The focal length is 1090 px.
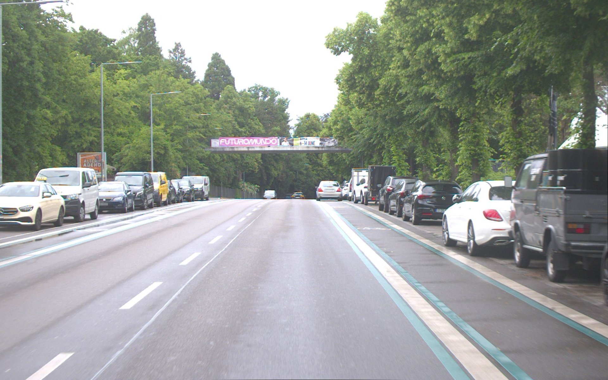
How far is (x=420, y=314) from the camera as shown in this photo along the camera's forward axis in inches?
458

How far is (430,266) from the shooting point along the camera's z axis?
17.8 m

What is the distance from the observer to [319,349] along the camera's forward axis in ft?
30.5

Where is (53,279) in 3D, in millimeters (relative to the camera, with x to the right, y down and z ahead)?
(-3612, 1345, 15792)

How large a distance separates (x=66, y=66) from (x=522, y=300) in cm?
5001

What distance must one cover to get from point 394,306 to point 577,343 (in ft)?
9.84

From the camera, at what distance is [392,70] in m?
57.0

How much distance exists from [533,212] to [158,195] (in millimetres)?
38807

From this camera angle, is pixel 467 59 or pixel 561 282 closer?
pixel 561 282

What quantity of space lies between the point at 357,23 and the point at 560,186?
138 ft

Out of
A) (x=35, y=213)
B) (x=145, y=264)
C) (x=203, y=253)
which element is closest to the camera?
(x=145, y=264)

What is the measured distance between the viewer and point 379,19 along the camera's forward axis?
2219 inches

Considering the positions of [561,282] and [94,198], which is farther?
[94,198]

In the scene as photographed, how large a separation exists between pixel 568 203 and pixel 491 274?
1866 mm

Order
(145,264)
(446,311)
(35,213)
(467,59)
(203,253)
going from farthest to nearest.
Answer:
1. (467,59)
2. (35,213)
3. (203,253)
4. (145,264)
5. (446,311)

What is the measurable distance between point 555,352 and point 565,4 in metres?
18.8

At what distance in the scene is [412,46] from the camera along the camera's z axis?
51119 millimetres

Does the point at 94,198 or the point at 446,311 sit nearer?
the point at 446,311

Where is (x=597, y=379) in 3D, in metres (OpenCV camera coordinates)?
(2.21, 1.43, 8.10)

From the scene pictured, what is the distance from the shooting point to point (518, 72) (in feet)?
109

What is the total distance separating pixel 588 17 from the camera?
26.5m

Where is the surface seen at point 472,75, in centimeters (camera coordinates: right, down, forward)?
(662, -427, 4204)

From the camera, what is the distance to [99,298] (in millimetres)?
13072
